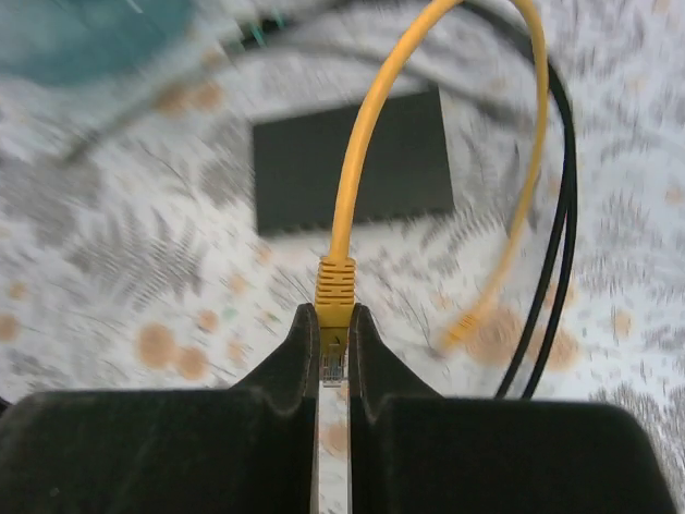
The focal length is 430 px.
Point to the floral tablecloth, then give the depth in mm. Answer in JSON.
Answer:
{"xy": [123, 268], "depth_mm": 403}

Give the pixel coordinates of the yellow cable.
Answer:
(368, 126)

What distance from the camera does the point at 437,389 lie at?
32.3 cm

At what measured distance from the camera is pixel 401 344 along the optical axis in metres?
0.334

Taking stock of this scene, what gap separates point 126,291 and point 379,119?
0.912ft

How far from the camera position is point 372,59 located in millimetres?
373

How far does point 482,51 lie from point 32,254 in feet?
1.545

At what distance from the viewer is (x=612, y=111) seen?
1.055 ft

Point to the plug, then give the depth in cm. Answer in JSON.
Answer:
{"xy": [333, 366], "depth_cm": 13.3}

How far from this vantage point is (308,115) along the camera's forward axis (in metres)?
0.353

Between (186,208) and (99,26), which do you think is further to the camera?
(99,26)

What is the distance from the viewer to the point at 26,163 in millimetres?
451

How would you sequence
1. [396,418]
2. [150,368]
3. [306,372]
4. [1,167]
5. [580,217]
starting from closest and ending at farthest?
1. [396,418]
2. [306,372]
3. [580,217]
4. [150,368]
5. [1,167]

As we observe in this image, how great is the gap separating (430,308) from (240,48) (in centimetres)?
30.0

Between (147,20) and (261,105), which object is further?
(147,20)

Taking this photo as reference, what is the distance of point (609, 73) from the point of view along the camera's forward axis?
32.6 cm

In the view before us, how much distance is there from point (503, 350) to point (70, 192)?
435 mm

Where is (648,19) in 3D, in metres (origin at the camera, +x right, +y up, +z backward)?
(0.233, 0.181, -0.325)

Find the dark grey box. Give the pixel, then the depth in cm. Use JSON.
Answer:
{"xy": [401, 159], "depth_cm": 33.0}

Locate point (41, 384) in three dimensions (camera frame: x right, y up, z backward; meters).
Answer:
(-0.291, -0.124, -0.406)

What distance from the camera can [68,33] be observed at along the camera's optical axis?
0.464m
